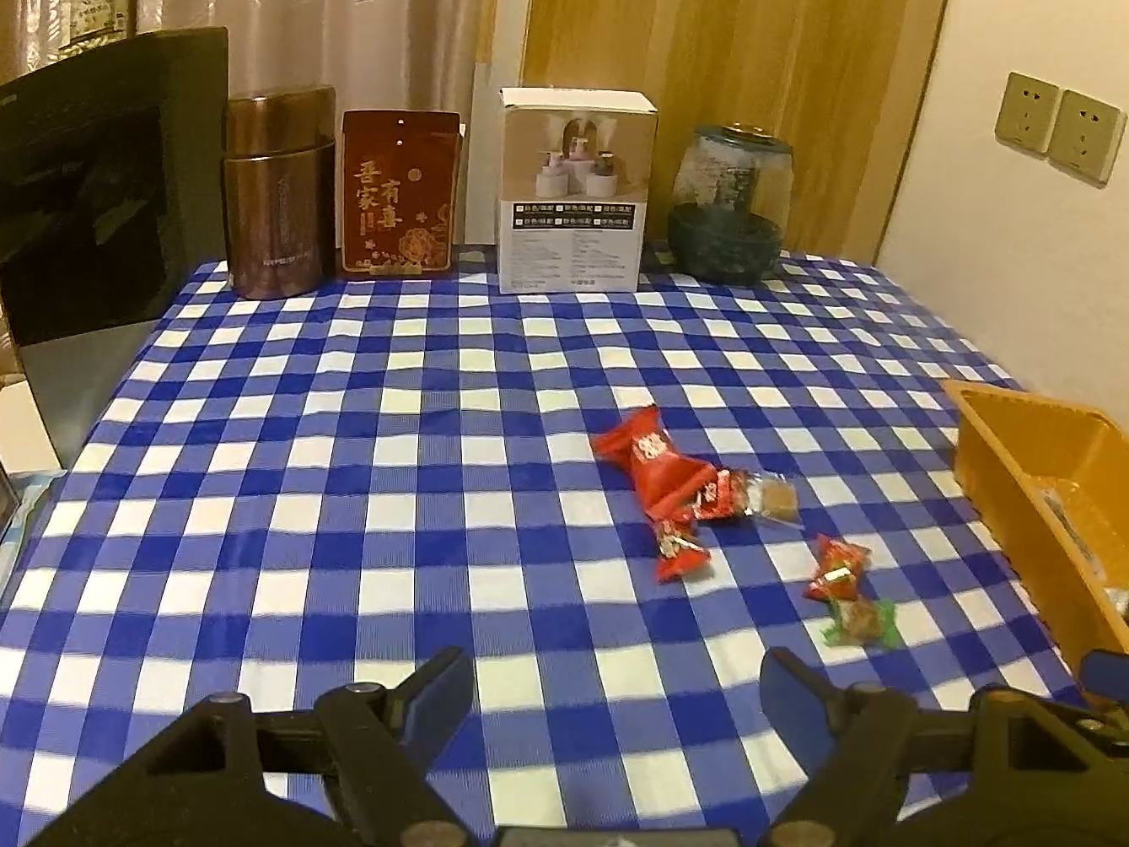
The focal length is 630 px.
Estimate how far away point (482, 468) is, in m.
0.370
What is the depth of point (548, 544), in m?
0.331
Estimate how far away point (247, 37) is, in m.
0.913
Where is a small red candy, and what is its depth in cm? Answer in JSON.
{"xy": [665, 478], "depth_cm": 36.0}
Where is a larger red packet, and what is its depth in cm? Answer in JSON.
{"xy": [398, 178], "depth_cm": 48.3}
